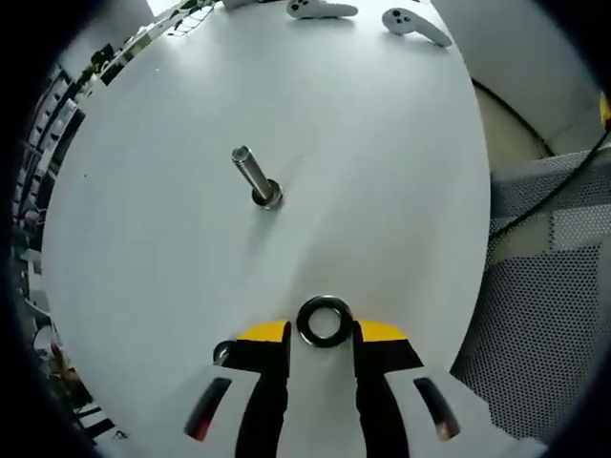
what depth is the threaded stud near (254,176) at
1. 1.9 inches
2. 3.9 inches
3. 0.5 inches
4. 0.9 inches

2

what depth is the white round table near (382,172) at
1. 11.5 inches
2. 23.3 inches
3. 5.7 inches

3

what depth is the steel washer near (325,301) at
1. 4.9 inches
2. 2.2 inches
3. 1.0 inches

1

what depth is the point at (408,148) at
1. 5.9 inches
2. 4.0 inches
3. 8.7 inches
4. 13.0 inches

1

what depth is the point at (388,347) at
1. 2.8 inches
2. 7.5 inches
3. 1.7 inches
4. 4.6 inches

1

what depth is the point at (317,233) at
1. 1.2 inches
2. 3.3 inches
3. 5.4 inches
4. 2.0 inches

3

